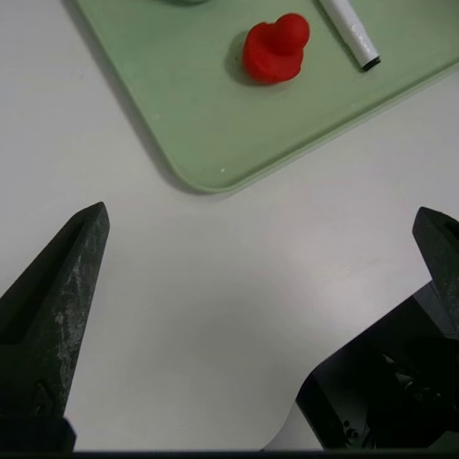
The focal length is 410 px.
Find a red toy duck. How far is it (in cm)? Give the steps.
Location: (275, 48)
Endpoints: (245, 40), (302, 54)
Size in the image = sqrt((302 - 245)^2 + (54 - 40)^2) = 59 px
Physical size ≈ 4.3 cm
Distance from the camera = focal length * physical size / size in the image = 410 * 4.3 / 59 = 29.9 cm
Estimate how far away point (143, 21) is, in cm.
29.4
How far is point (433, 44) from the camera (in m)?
0.357
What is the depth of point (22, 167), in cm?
26.5
